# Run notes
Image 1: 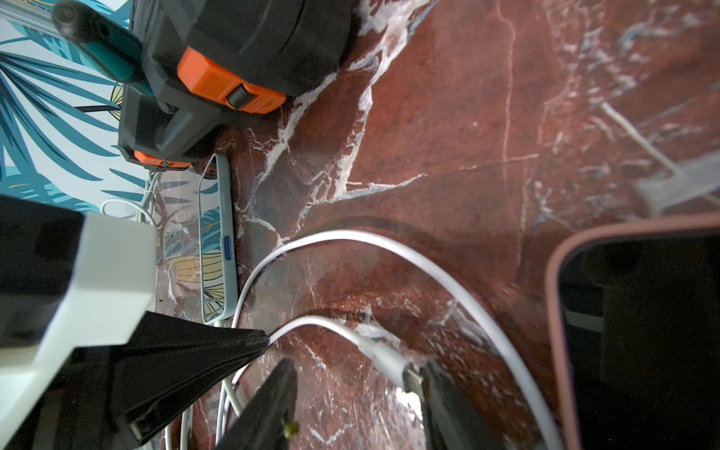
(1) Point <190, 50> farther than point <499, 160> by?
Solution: 0.043m
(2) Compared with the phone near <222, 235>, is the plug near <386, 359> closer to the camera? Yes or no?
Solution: Yes
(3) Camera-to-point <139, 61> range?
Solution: 0.161m
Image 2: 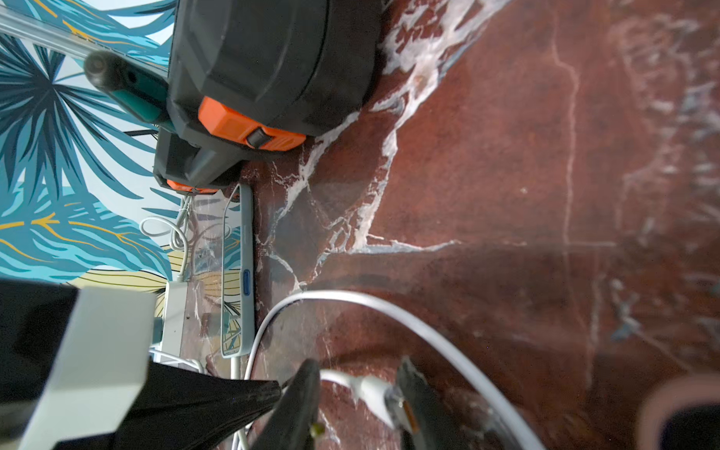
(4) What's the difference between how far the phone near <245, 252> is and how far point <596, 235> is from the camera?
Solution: 0.169m
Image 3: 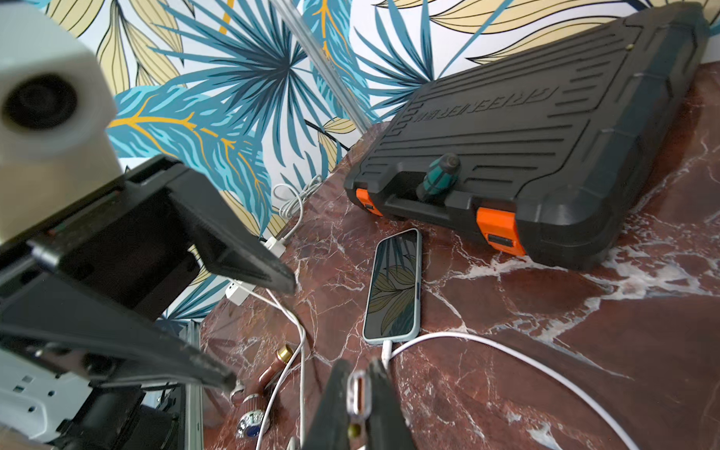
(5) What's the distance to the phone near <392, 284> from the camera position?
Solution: 0.345m
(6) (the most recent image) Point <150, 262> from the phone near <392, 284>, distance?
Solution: 0.264m
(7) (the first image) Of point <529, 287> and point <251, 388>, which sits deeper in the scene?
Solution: Point <251, 388>
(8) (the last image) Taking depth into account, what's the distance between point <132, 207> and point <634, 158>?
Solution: 0.333m
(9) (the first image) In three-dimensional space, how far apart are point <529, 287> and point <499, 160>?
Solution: 0.038m
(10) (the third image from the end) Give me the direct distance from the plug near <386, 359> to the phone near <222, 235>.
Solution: 0.186m
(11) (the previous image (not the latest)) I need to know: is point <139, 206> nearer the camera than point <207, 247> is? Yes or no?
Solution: No
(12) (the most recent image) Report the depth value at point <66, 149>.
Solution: 0.087m
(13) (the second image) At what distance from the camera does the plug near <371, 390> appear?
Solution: 0.111m
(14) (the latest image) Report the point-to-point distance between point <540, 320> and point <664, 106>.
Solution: 0.196m
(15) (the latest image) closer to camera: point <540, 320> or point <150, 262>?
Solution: Point <150, 262>
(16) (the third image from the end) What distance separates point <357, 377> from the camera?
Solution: 0.125m
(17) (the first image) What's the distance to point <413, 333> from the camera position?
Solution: 0.105m
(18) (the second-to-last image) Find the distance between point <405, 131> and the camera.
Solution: 0.113m
